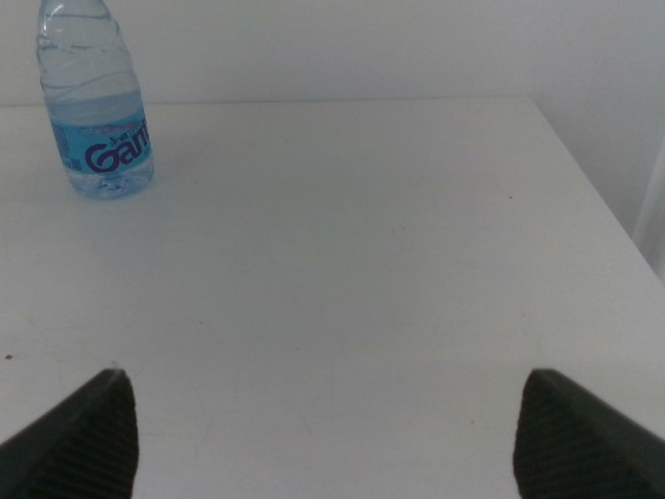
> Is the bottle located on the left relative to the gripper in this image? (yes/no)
Yes.
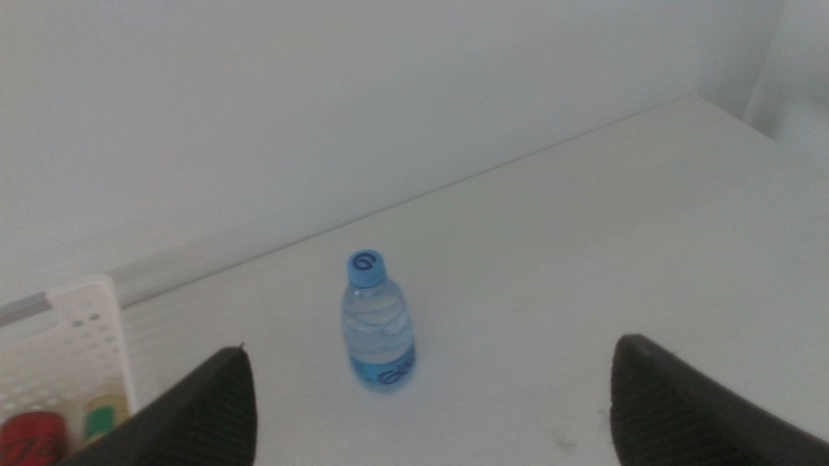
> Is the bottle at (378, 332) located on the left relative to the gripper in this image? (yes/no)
Yes.
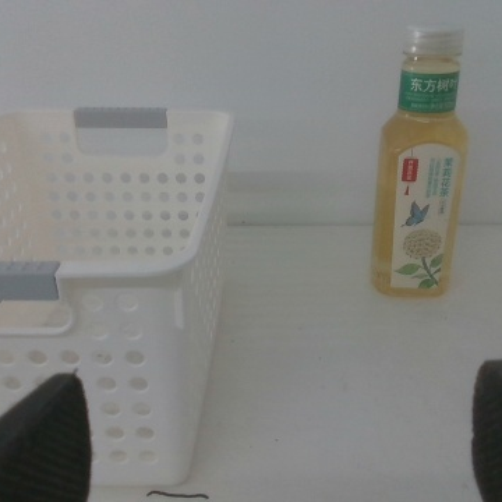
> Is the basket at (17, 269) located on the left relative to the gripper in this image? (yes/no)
Yes.
